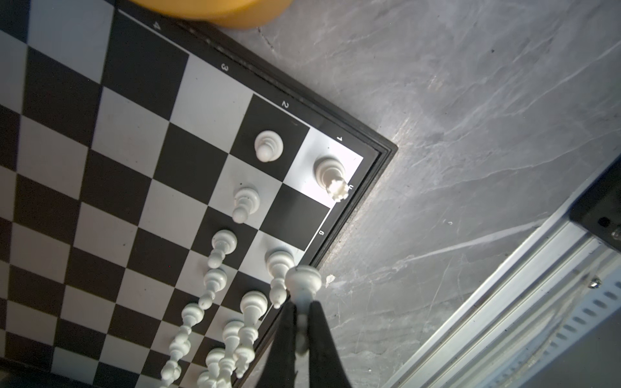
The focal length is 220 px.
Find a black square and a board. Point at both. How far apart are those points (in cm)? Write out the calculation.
Black square: pixel (145, 63), depth ≈ 11.3 cm
Board: pixel (139, 104), depth ≈ 11.9 cm
Gap in the image plane ≈ 1.9 cm
Depth gap = 11.9 - 11.3 = 0.6 cm
Total distance = √(gap in the image plane² + depth gap²) = √(1.9² + 0.6²) = 2.0 cm
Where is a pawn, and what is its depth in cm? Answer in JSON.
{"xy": [268, 142], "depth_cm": 11.7}
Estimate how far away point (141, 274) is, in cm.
15.8
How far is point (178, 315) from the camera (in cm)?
17.1
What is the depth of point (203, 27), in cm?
10.6
